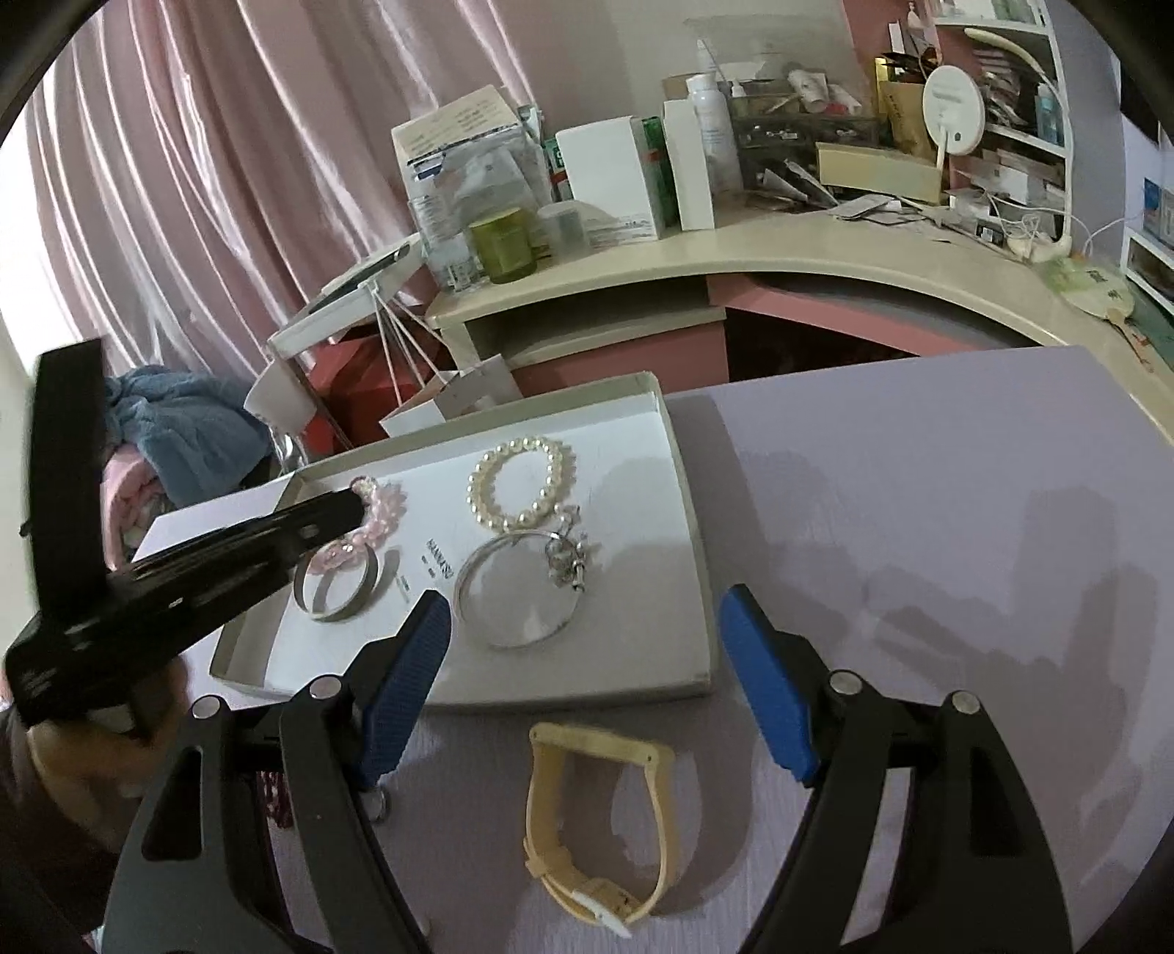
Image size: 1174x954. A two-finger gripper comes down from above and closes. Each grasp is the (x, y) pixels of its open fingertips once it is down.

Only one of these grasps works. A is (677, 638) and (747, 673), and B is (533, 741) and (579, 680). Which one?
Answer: A

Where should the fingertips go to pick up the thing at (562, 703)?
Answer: [[674, 661], [687, 735]]

